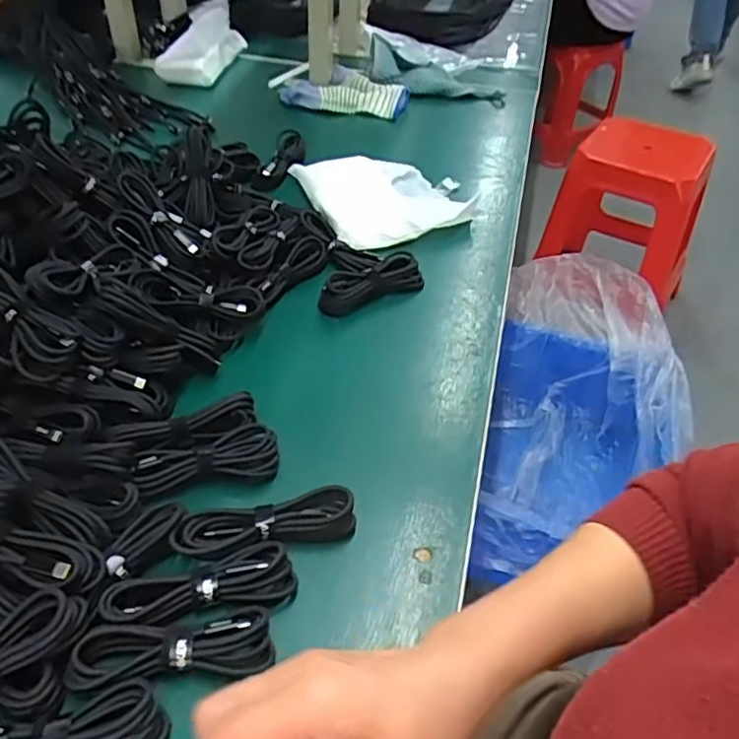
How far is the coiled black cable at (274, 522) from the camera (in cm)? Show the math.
Edges: (169, 537), (354, 511)
Real size ≈ 12.2 cm
Size in pixels = √((354 − 169)² + (537 − 511)²) = 187 px
Focal length ≈ 640 px
Distance = focal length × real size / size in pixels = 640 × 12.2 / 187 = 41.8 cm
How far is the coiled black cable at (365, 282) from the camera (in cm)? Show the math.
Edges: (317, 302), (419, 267)
Real size ≈ 10.4 cm
Size in pixels = √((419 − 317)² + (302 − 267)²) = 108 px
Distance = focal length × real size / size in pixels = 640 × 10.4 / 108 = 61.6 cm
